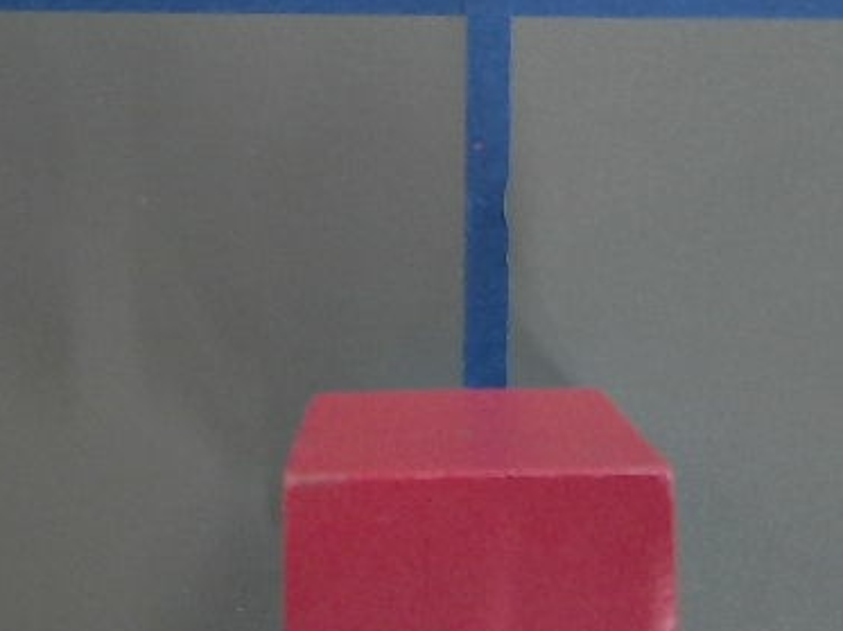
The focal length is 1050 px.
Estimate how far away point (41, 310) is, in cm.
23.1
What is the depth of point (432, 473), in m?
0.14
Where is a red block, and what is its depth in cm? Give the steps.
Position in the image: (482, 537)
Edges: (288, 545), (674, 545)
Size in the image = 674 - 288 = 386 px
Physical size ≈ 5.1 cm
Distance from the camera = focal length * physical size / size in the image = 1050 * 5.1 / 386 = 13.9 cm
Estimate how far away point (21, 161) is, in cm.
23.1
